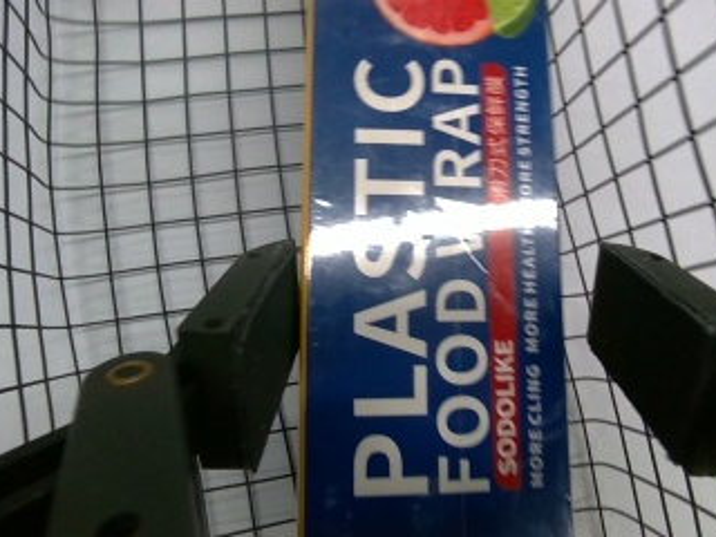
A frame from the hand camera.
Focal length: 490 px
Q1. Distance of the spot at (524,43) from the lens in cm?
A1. 11.2 centimetres.

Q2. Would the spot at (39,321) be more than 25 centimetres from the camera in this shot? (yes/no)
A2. No.

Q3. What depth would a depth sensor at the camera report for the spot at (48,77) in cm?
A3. 17.7 centimetres.

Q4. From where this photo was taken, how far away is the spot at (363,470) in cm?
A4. 9.5 centimetres.

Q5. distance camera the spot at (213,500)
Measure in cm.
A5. 15.7 centimetres.

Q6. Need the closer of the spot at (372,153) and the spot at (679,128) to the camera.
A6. The spot at (372,153).

